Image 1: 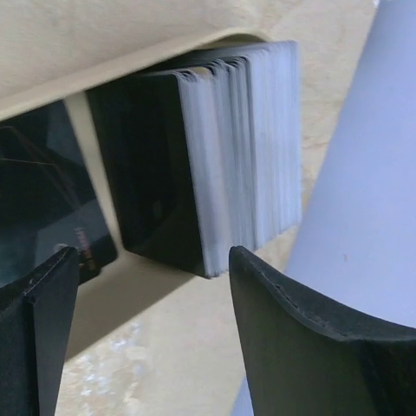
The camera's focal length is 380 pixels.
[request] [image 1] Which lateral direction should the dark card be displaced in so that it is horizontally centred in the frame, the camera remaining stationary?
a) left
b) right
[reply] b
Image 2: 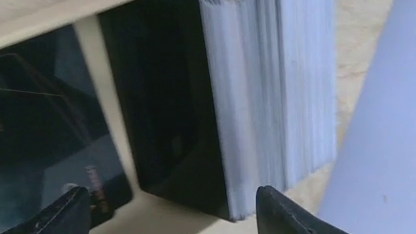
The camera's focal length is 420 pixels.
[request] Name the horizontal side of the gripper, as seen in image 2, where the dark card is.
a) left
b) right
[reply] a
